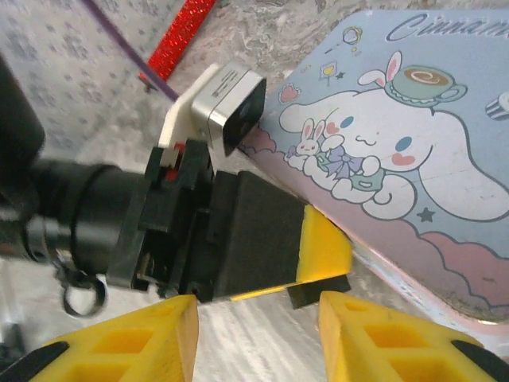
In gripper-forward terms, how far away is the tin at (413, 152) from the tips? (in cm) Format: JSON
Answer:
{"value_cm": 5.7}
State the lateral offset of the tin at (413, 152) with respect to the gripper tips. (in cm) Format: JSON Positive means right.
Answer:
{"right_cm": 6.7}
